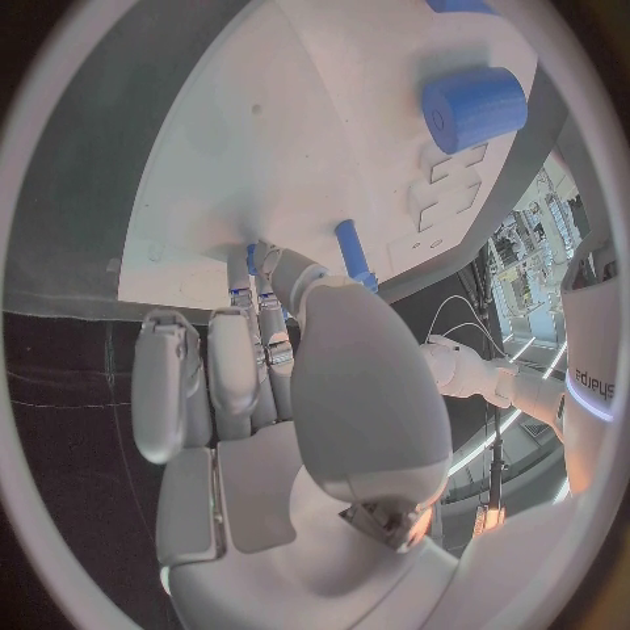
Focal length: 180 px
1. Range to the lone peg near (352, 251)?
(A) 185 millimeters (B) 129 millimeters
(B)
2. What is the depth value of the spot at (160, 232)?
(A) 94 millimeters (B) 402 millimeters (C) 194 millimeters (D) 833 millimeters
(A)
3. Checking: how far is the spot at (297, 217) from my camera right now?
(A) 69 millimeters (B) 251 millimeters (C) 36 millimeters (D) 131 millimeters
(D)
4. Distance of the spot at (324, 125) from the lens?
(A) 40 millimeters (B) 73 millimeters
(B)
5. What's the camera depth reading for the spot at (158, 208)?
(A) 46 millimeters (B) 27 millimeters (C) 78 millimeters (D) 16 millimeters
(C)
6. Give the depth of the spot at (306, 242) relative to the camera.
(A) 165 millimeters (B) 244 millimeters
(A)
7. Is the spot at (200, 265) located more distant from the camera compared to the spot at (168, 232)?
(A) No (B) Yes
(B)
